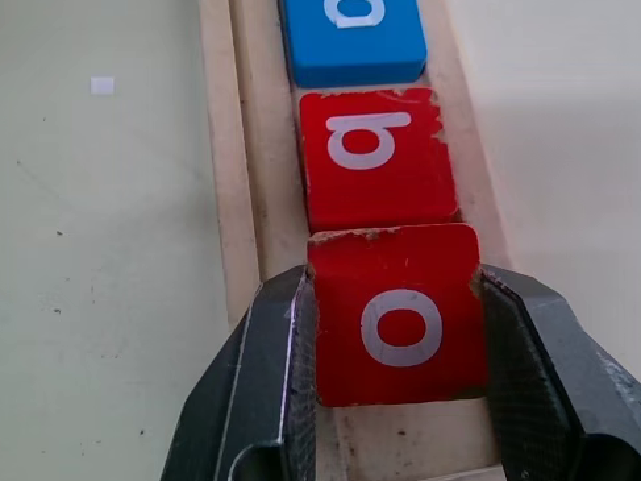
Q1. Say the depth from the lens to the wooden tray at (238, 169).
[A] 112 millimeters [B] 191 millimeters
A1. A

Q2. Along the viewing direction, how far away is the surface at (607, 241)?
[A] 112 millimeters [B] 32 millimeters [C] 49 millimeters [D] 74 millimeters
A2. A

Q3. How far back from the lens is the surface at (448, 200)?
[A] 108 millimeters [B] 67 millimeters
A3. A

